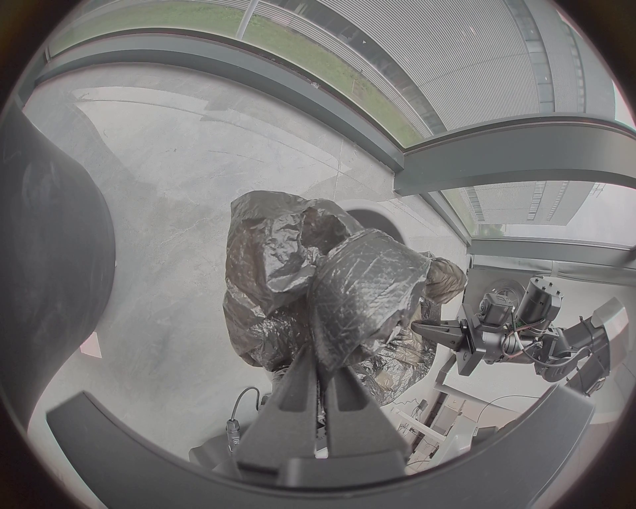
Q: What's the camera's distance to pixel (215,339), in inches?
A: 11.7 in.
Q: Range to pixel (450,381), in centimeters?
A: 130.0 cm.
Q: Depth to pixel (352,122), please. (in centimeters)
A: 40.5 cm.
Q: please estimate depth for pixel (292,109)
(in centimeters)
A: 35.3 cm.
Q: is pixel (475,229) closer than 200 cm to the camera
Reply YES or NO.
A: YES.
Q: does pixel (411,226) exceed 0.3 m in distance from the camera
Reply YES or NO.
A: YES.
